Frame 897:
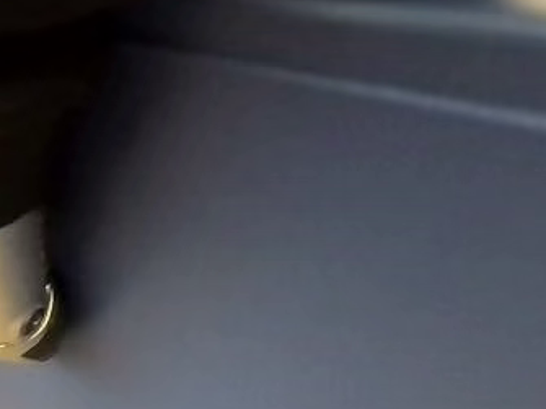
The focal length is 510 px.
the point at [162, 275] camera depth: 0.085 metres
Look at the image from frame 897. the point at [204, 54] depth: 0.064 metres
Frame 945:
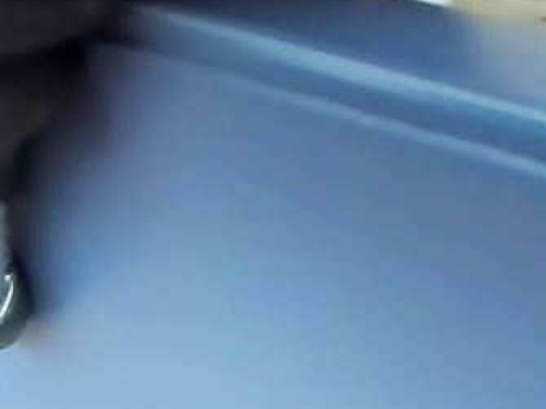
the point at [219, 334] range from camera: 0.083 metres
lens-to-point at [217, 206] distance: 0.074 metres
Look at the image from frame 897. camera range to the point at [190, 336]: 0.090 metres
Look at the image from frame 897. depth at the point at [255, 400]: 0.091 metres
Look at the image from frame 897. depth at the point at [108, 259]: 0.088 metres
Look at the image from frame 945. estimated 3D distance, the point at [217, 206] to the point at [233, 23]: 0.025 metres
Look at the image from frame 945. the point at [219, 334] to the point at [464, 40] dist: 0.055 metres
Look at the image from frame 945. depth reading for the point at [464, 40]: 0.066 metres
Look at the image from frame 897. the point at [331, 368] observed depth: 0.081 metres
